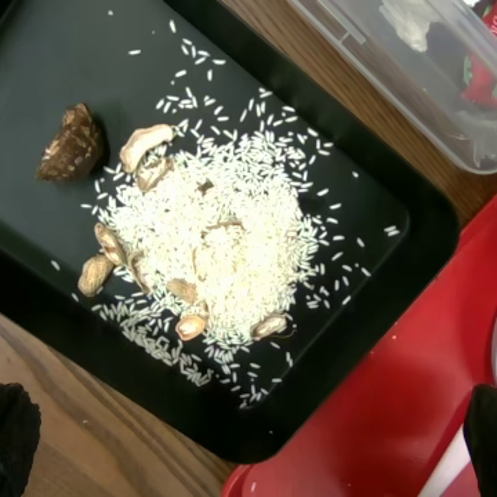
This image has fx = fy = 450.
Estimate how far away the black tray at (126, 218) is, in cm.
23.2
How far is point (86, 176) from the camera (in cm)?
25.1
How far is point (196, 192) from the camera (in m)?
0.253
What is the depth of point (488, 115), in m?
0.245
